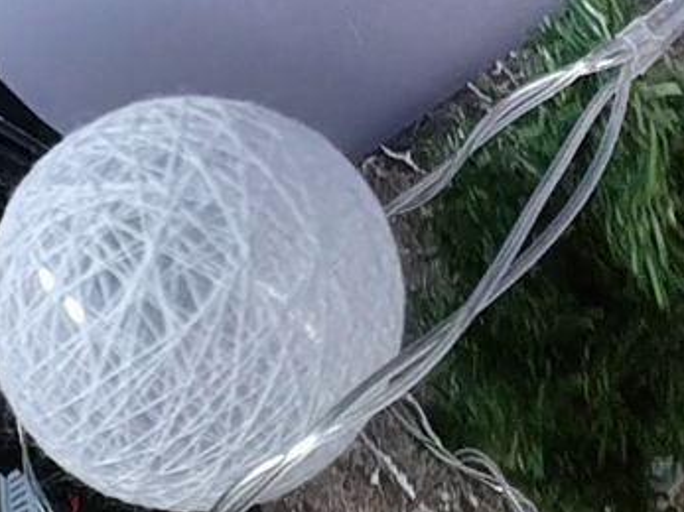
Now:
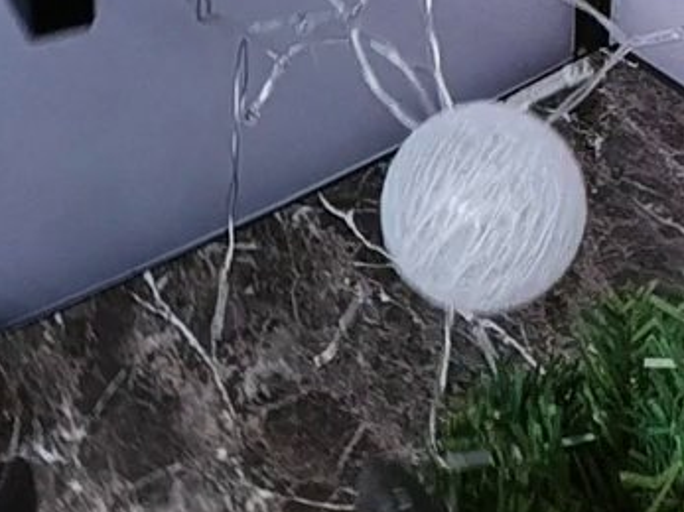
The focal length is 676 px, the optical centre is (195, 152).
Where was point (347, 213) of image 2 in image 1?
[406, 154]
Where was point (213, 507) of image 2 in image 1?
hidden
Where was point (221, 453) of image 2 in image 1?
hidden
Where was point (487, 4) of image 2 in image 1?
out of view
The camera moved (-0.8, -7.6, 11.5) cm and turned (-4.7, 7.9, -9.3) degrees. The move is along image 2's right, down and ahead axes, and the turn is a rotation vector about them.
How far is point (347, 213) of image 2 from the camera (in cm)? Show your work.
Match in image 1: (406, 154)
Lens distortion: too large to triangulate
Depth ≈ 54.6 cm
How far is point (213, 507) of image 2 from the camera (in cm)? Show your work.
Match in image 1: hidden, so can't triangulate
Depth ≈ 38.7 cm
